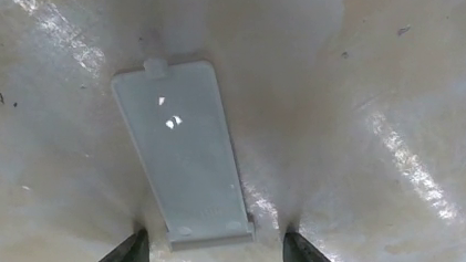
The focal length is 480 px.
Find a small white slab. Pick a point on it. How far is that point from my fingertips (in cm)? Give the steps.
Where the fingertips would meet: at (215, 240), depth ≈ 14.9 cm
Small white slab: at (167, 94), depth ≈ 11.2 cm
Ahead = object depth − fingertip depth = 11.2 − 14.9 = -3.7 cm
Right of the fingertips ≈ -1.0 cm
Down from the fingertips ≈ -3.9 cm
Total distance = √(ahead² + right² + down²) = √((-3.7)² + (-1.0)² + (-3.9)²) = 5.5 cm
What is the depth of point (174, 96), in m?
0.11
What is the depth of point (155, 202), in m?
0.14
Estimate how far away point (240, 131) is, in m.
0.12
